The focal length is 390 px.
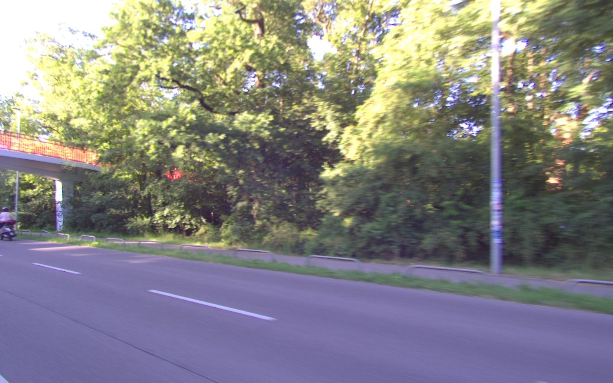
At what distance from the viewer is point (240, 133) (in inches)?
588

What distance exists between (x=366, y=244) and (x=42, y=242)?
1502 cm

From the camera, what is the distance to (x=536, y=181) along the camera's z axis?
12.7 metres

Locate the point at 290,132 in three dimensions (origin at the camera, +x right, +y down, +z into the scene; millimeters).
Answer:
(-720, -2438, 16632)

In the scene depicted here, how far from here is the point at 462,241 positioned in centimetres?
1123

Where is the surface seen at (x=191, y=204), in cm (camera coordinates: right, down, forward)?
(-680, 72, 2271)

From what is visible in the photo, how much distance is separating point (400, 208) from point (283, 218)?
5178mm

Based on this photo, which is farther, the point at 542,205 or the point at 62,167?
the point at 62,167

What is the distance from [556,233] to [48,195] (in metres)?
35.7

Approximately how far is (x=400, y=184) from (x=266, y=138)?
5251 mm

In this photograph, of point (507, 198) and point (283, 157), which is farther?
point (283, 157)

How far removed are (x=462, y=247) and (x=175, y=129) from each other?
9.83 m

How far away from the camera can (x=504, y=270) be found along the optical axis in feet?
33.0

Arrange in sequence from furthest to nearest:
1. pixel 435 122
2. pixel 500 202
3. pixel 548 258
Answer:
pixel 435 122, pixel 548 258, pixel 500 202

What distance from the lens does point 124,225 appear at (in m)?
21.5

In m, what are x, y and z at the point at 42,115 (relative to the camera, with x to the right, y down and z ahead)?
(-28.89, -8.18, 40.83)

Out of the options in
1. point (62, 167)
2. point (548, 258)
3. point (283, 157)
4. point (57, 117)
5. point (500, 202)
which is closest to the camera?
point (500, 202)

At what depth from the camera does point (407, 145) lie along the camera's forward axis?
1303cm

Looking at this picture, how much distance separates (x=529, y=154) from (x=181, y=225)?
18139 millimetres

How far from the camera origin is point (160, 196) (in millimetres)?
24444

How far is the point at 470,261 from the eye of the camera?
37.4ft

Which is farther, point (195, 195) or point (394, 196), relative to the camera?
point (195, 195)

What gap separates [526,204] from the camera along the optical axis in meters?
11.4
